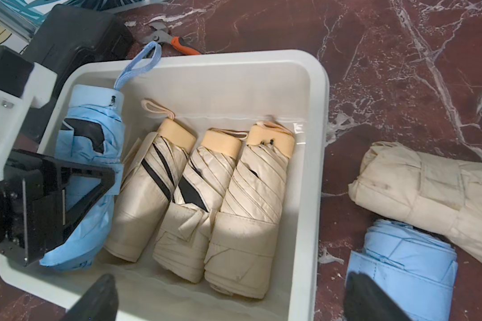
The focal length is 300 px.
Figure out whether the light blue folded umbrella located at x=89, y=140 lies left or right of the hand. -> For the light blue folded umbrella located at x=89, y=140, it's left.
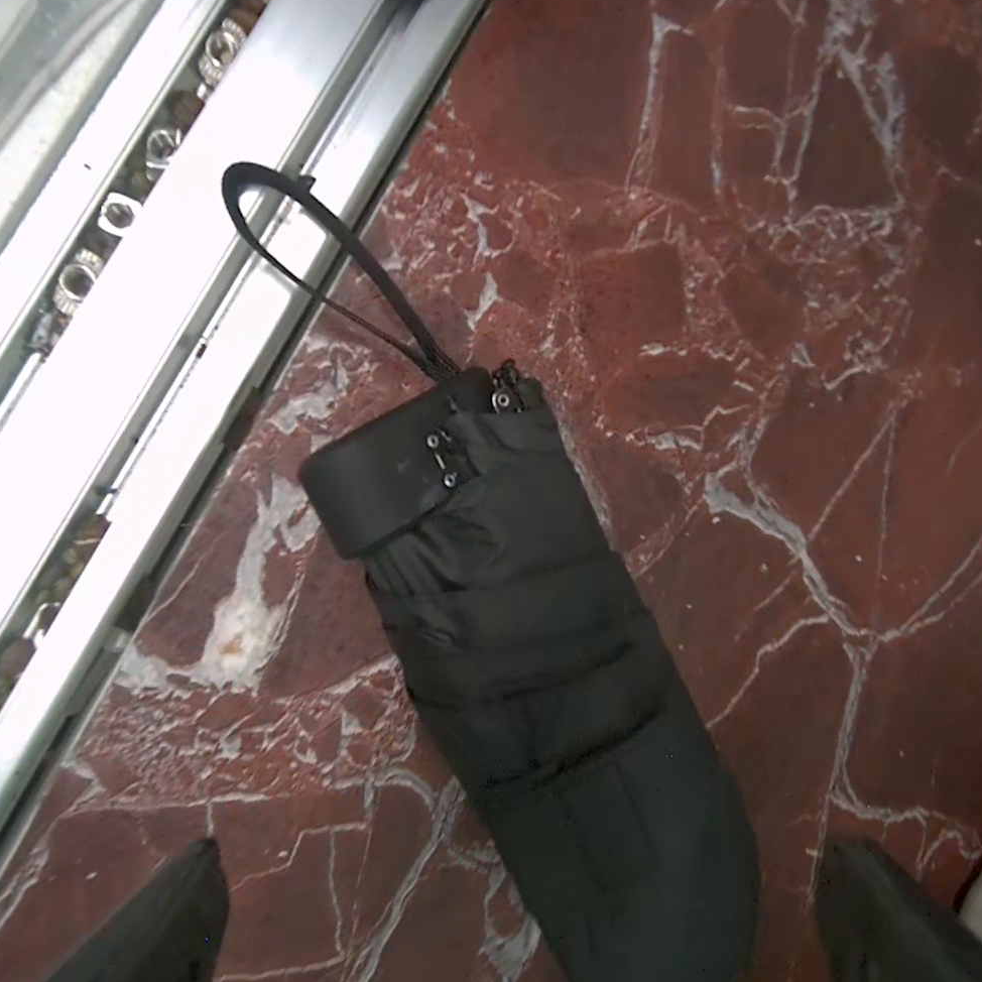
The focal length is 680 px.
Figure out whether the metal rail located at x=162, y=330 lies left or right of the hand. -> For the metal rail located at x=162, y=330, it's left.
